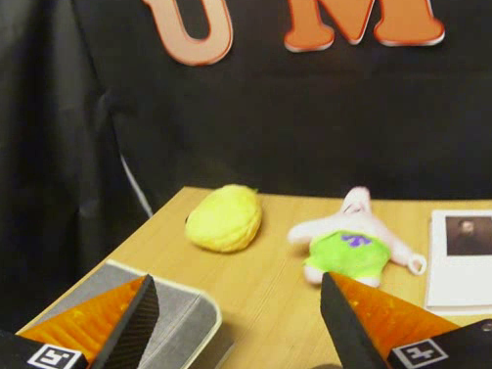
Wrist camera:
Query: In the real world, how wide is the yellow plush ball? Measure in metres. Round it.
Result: 0.15
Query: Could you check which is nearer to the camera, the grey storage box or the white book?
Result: grey storage box
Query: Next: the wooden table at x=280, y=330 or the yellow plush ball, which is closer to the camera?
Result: wooden table
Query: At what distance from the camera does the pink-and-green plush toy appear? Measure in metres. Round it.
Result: 0.47
